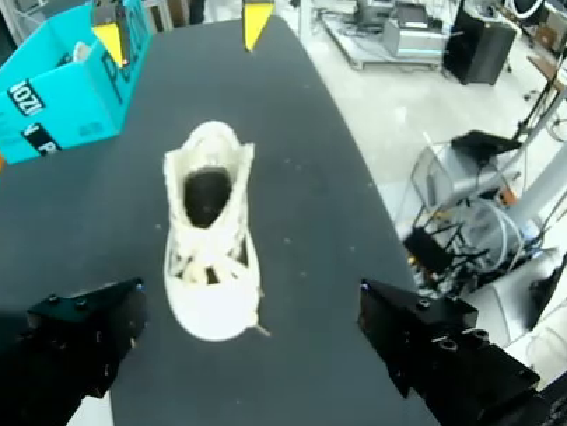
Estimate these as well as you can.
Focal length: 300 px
A string stretched from the surface at (347, 77) to the surface at (115, 325) would measure 197 cm.
Comparing the teal shoebox at pixel (53, 90) with the shoe at pixel (210, 237), the object at greater depth is the teal shoebox.
Relative to the camera, the surface at (363, 160) sits at a depth of 42 cm.
The camera's distance to the surface at (206, 93) comes out to 49 cm.
The distance between the lens and the surface at (115, 325) is 8 cm.
Given the surface at (347, 77) and the surface at (254, 168), the farther one from the lens is the surface at (347, 77).
